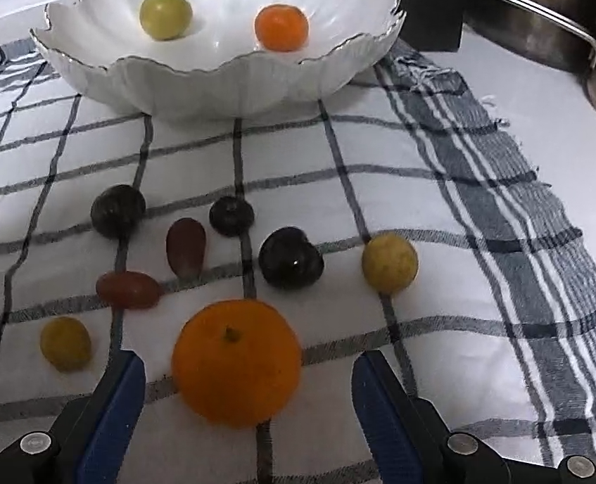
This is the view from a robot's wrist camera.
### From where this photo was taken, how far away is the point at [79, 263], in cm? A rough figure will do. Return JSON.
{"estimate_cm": 20}

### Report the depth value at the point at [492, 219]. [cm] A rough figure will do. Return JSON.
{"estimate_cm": 23}

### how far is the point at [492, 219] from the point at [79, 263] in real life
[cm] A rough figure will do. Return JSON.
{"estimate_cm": 22}

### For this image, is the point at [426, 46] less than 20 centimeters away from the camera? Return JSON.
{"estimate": false}

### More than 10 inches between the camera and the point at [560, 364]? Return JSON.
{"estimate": false}

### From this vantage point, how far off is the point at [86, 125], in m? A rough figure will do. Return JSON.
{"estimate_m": 0.28}

